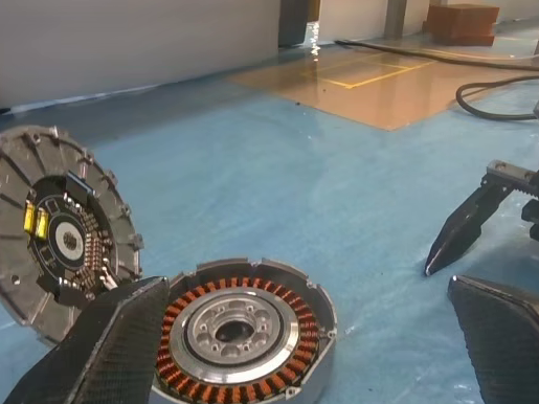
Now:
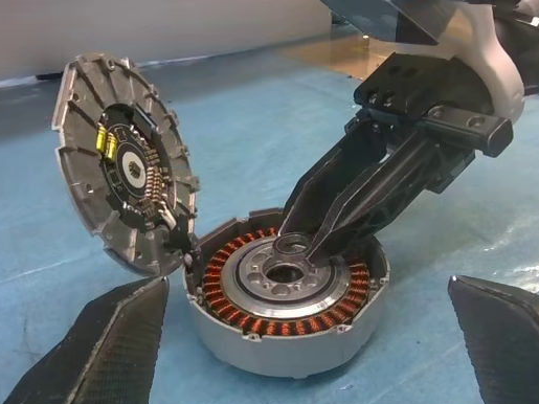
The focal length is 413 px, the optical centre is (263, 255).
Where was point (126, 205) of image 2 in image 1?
[62, 281]
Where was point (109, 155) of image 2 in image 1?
[39, 233]
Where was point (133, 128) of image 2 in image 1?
[66, 196]
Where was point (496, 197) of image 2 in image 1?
[440, 226]
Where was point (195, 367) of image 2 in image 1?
out of view
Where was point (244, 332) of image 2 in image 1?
[193, 403]
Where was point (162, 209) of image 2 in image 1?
[104, 276]
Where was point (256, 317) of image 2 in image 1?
[206, 384]
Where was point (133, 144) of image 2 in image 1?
[68, 214]
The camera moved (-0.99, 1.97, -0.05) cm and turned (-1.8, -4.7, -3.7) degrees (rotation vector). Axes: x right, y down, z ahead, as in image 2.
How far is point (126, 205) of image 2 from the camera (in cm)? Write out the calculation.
In image 1: (62, 281)
Lens distortion: small
Without the rotation = (62, 281) rotated by (1.8, 4.7, 3.7) degrees = (102, 256)
Parallax in y = 256 - 205 = 51 px
Pixels from centre = 256 - 255 = 1 px
Depth = (focal length · move down - pixels from centre · move ahead) / parallax = (413 · 1.97 - 1 · (-0.05)) / 51 = (813.61 - (-0.05)) / 51 = 813.66 / 51 = 16.0 cm
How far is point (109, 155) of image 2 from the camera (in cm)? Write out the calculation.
In image 1: (39, 233)
Lens distortion: small
Without the rotation = (39, 233) rotated by (1.8, 4.7, 3.7) degrees = (83, 208)
Parallax in y = 208 - 155 = 53 px
Pixels from centre = 208 - 255 = -47 px
Depth = (focal length · move down - pixels from centre · move ahead) / parallax = (413 · 1.97 - (-47) · (-0.05)) / 53 = (813.61 - 2.35) / 53 = 811.26 / 53 = 15.3 cm
